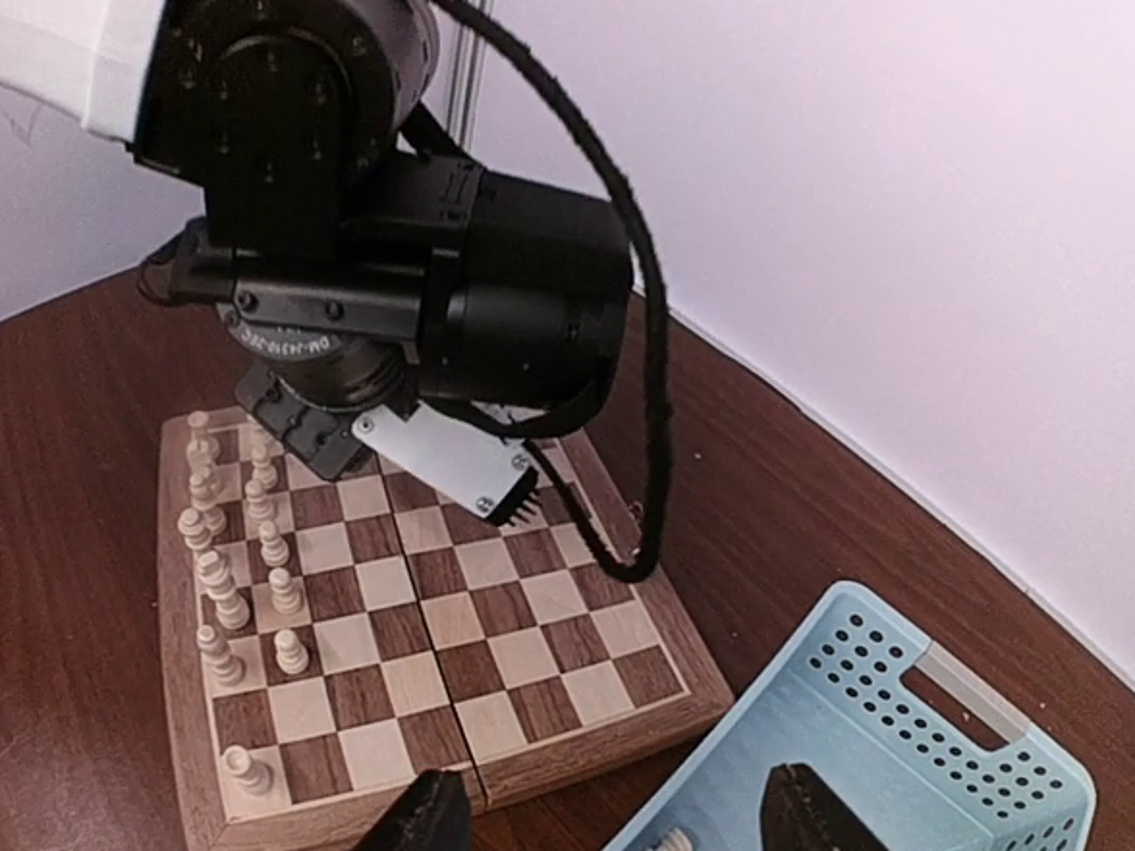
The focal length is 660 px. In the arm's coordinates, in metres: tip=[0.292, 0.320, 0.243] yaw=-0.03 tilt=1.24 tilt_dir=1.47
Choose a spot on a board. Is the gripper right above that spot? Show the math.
Board: pixel (477, 651)
Spot straight below the gripper: below the picture
Error right in the picture ≈ -0.027 m
Error up in the picture ≈ 0.135 m
Picture right, in the arm's axes = (cos(yaw), sin(yaw)) = (cos(-0.03), sin(-0.03)) = (1.000, -0.030)
Picture up, in the arm's axes = (-sin(yaw), cos(yaw)) = (0.030, 1.000)
Move = error right × picture right + error up × picture up = -0.027 × (1.000, -0.030) + 0.135 × (0.030, 1.000) = (-0.023, 0.136) m
Goal = tip + move = (0.292, 0.320) + (-0.023, 0.136) = (0.269, 0.456) m
Length of the move = √((-0.023)² + 0.136²) = 0.138 m
Lined up (within 0.02 m)? 0.138 ≥ 0.02, so no
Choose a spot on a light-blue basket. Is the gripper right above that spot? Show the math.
Light-blue basket: pixel (1006, 813)
Spot straight below the gripper: below the picture
Error right in the picture ≈ 0.289 m
Error up in the picture ≈ 0.043 m
Picture right, in the arm's axes = (cos(yaw), sin(yaw)) = (cos(-0.03), sin(-0.03)) = (1.000, -0.030)
Picture up, in the arm's axes = (-sin(yaw), cos(yaw)) = (0.030, 1.000)
Move = error right × picture right + error up × picture up = 0.289 × (1.000, -0.030) + 0.043 × (0.030, 1.000) = (0.290, 0.034) m
Goal = tip + move = (0.292, 0.320) + (0.290, 0.034) = (0.582, 0.354) m
Length of the move = √(0.290² + 0.034²) = 0.292 m
Lined up (within 0.02 m)? 0.292 ≥ 0.02, so no
